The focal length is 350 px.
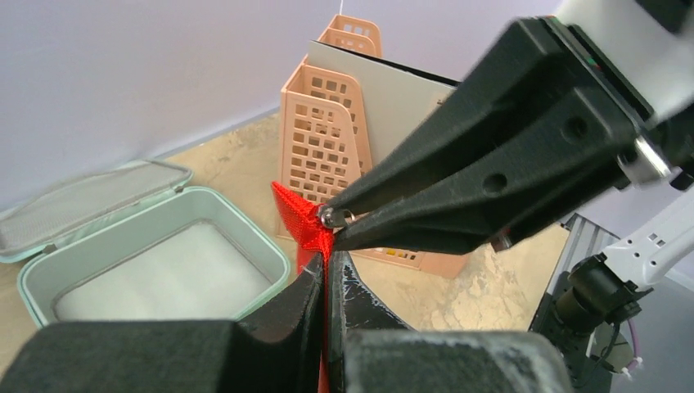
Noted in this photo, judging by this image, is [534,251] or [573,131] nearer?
[573,131]

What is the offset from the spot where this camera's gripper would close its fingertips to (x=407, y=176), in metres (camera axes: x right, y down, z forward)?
(0.033, -0.036, 0.012)

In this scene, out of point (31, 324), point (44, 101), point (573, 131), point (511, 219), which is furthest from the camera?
point (44, 101)

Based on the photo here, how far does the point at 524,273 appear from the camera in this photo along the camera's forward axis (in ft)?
2.12

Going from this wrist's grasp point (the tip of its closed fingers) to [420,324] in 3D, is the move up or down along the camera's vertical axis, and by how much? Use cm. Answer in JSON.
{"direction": "down", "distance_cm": 16.5}

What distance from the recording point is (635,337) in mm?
557

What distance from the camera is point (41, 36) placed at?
46.3 cm

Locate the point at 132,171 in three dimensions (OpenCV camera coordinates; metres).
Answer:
(-0.379, -0.049, 0.604)

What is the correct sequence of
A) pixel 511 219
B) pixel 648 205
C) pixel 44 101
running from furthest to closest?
pixel 648 205 → pixel 44 101 → pixel 511 219

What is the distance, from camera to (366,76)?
46.6 cm

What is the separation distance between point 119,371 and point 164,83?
715 millimetres

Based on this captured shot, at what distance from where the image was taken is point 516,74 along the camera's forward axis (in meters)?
0.13

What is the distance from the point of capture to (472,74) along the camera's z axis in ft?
0.47

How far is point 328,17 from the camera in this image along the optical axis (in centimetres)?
87.1

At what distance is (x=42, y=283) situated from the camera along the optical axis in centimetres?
42.5

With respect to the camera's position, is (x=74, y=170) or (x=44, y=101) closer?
(x=44, y=101)

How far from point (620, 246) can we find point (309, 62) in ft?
1.59

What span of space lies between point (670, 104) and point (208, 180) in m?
0.67

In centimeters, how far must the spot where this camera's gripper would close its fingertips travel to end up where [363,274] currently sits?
44.5

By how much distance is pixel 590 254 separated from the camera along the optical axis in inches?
27.77

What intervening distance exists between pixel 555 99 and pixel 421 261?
0.48 metres

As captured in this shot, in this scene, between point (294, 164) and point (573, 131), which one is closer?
point (573, 131)

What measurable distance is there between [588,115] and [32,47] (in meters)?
0.63

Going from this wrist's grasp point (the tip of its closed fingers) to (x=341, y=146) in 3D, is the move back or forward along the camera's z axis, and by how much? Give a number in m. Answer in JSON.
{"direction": "forward", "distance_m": 0.316}

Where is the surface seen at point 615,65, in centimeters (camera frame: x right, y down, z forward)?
(9.6, -4.9, 12.7)

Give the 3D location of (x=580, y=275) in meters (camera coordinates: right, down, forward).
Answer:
(0.327, 0.108, 0.499)

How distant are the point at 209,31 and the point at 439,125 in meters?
0.64
